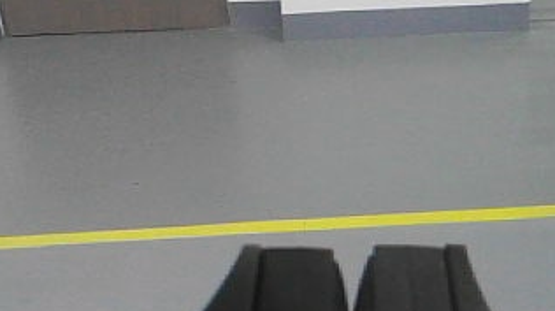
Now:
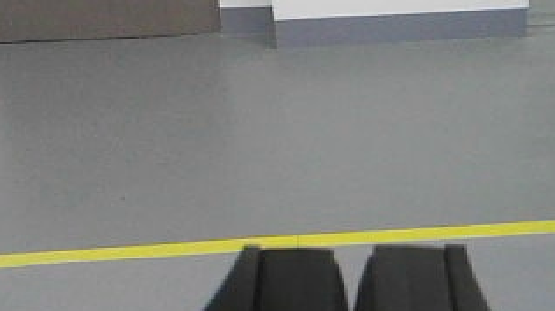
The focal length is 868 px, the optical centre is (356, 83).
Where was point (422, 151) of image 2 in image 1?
[426, 140]
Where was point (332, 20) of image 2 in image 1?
[339, 14]
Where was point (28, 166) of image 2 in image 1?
[44, 153]
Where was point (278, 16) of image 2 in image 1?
[286, 10]
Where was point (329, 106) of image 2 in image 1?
[335, 97]
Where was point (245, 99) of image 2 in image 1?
[253, 90]
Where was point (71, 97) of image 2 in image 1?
[84, 88]
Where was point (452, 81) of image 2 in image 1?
[455, 73]
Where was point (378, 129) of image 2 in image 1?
[383, 118]
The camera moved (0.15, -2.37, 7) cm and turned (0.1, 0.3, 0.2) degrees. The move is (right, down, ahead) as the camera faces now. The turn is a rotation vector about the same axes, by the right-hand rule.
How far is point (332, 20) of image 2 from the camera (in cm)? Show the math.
Match in image 1: (339, 14)
Lens distortion: small
Corrected for the turn = (339, 14) rotated by (-0.1, -0.3, -0.2) degrees = (334, 16)
Shift in y = 16 - 20 = -4 px, too small to triangulate
Depth by eye ≈ 328.2 cm
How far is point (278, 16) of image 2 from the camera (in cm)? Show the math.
Match in image 1: (286, 10)
Lens distortion: small
Corrected for the turn = (286, 10) rotated by (-0.1, -0.3, -0.2) degrees = (281, 12)
Shift in y = 12 - 16 = -4 px, too small to triangulate
Depth by eye ≈ 326.7 cm
